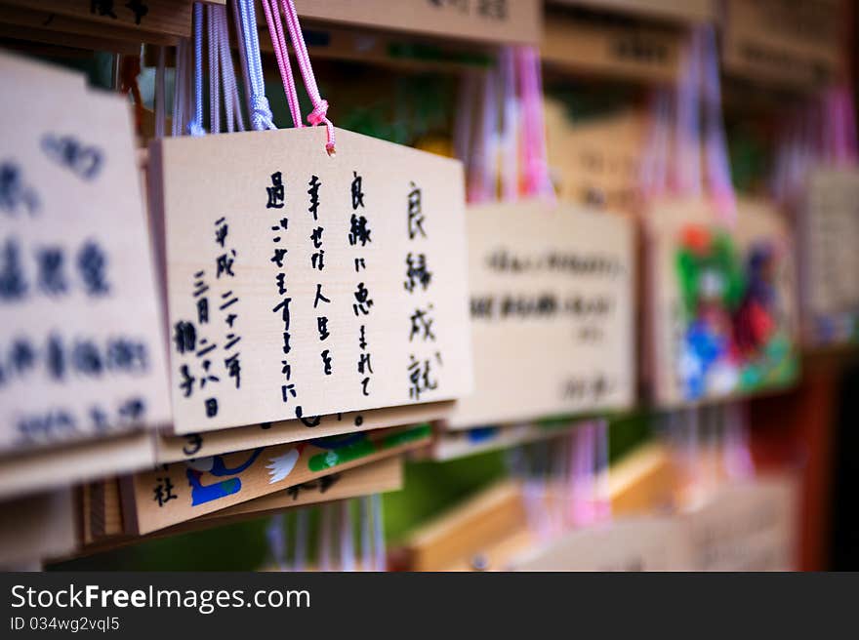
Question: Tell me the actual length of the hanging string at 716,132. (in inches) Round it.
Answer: 5 in

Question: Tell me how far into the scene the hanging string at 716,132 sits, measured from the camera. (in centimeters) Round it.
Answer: 79 cm

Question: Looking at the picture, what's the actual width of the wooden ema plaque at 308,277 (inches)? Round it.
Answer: 4 in

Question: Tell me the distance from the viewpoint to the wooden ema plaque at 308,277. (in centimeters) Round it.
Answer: 46 cm

